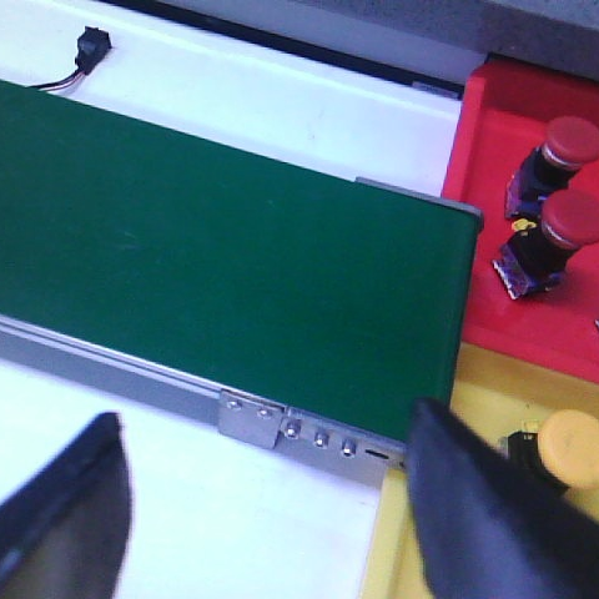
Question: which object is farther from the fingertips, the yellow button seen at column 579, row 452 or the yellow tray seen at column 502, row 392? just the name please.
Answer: the yellow tray

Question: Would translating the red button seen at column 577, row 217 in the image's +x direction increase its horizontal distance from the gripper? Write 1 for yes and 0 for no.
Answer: 1

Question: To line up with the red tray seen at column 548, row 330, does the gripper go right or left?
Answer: right

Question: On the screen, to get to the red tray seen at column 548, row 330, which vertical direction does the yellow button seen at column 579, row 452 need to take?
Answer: up

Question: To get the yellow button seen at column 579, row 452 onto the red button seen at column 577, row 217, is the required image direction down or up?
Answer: up

